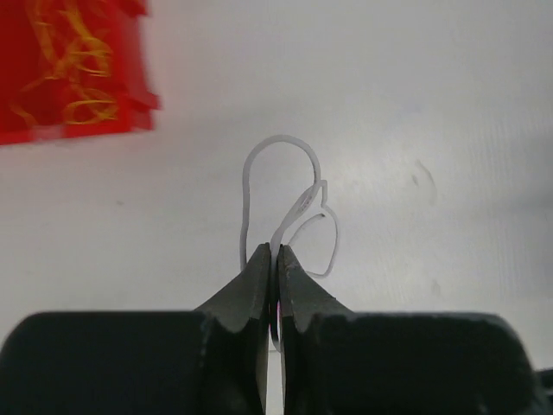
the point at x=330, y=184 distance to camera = 13.3 in
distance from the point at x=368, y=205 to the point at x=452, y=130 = 4.2 in
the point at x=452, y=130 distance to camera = 12.8 in
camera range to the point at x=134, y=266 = 14.1 in
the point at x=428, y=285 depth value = 13.7 in
